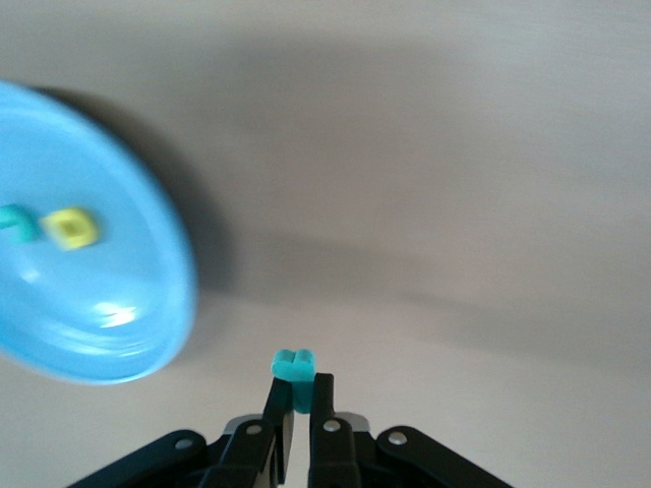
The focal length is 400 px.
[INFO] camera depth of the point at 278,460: 0.125 meters
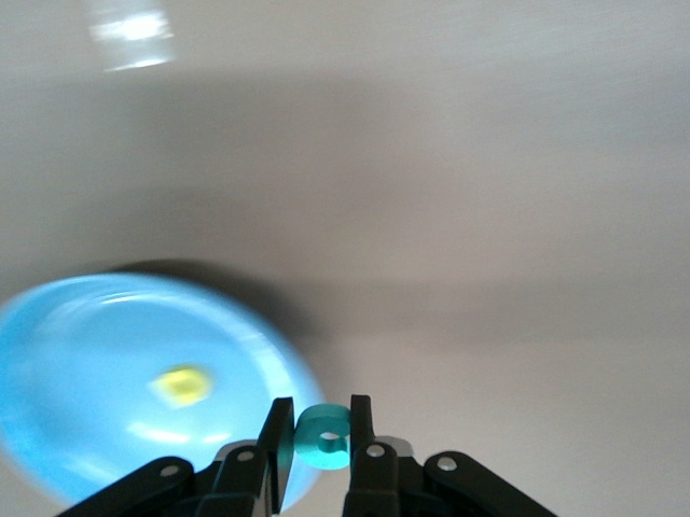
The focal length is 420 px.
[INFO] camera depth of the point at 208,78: 0.185 meters
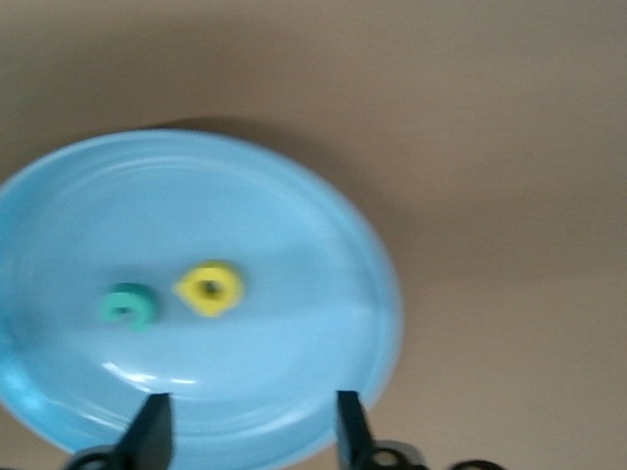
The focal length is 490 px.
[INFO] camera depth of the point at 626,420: 0.303 meters
